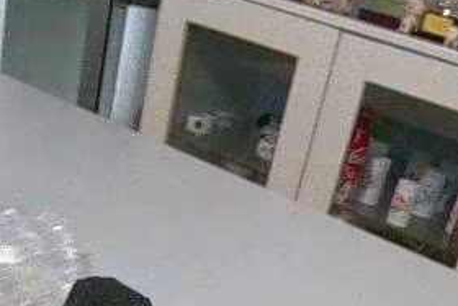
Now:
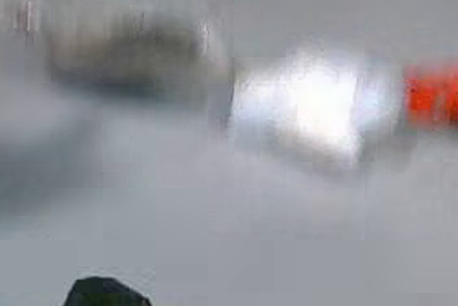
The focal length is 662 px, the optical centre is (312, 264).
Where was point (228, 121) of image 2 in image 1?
out of view
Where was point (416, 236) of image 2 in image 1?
out of view
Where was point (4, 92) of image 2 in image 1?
out of view
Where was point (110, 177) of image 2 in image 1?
out of view
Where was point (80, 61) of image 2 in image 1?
out of view
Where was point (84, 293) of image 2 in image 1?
on the gripper
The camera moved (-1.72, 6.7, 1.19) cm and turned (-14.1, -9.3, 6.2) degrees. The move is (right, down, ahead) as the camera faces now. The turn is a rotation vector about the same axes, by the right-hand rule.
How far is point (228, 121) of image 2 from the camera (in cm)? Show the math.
In image 1: out of view, so can't triangulate
Depth by eye ≈ 34.2 cm
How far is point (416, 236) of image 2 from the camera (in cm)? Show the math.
In image 1: out of view, so can't triangulate
Depth by eye ≈ 27.4 cm
